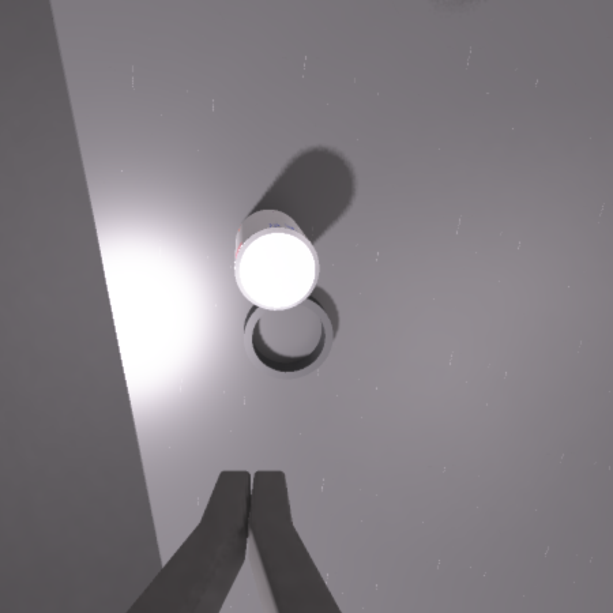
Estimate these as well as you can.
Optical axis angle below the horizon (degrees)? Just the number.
71

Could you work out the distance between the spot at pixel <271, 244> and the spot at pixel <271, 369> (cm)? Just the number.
18

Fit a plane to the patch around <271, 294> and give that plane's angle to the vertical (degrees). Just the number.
90

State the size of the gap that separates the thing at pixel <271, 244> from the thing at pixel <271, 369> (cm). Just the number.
2

